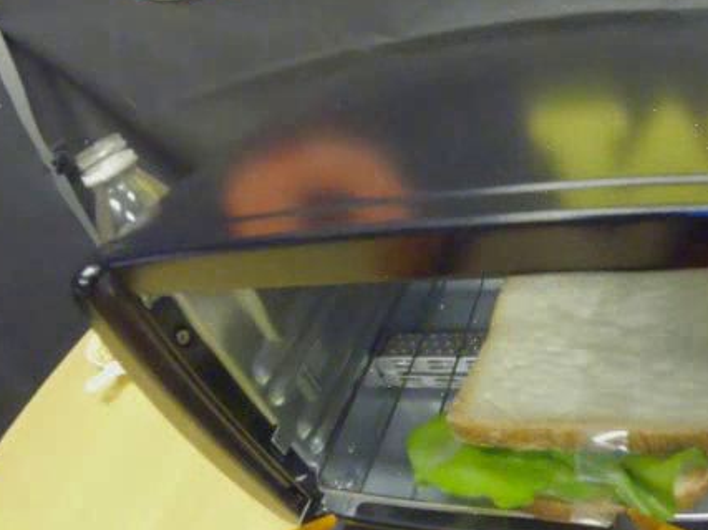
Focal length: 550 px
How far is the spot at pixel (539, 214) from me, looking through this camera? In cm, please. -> 9.7 cm
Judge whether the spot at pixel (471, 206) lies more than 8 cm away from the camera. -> yes
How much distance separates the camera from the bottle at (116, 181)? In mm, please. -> 236 mm
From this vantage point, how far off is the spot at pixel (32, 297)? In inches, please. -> 25.8 in
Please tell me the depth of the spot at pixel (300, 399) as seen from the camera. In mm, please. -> 226 mm
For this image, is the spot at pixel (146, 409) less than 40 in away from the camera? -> yes
